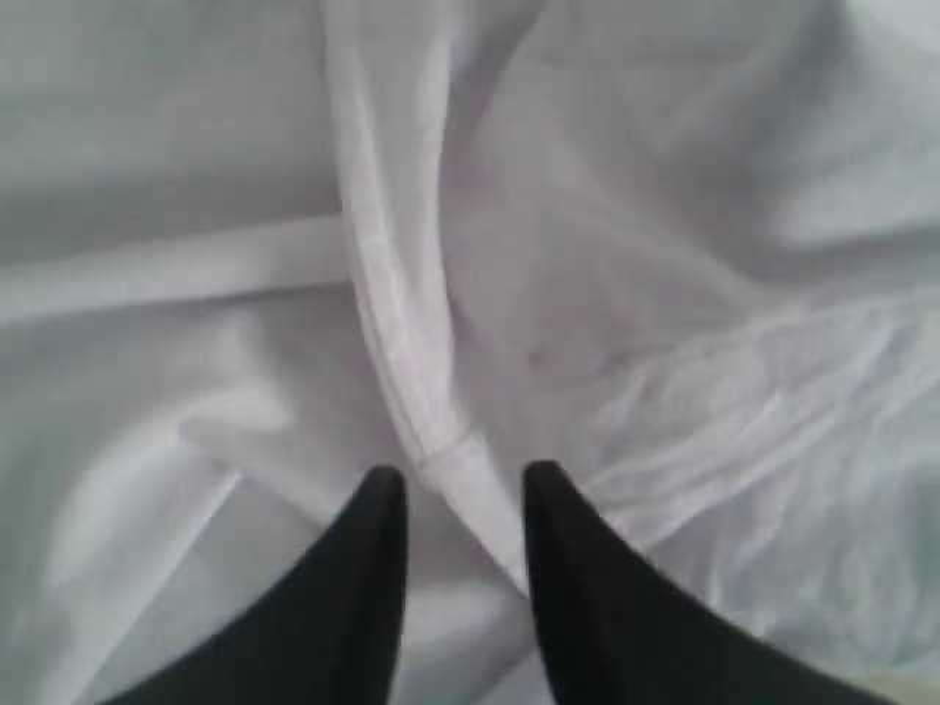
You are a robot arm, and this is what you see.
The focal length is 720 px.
the stitched hem ridge at (389, 325) side relative to gripper (left/right) = left
approach-axis distance from the fingertips to the stitched hem ridge at (389, 325) = 98 mm
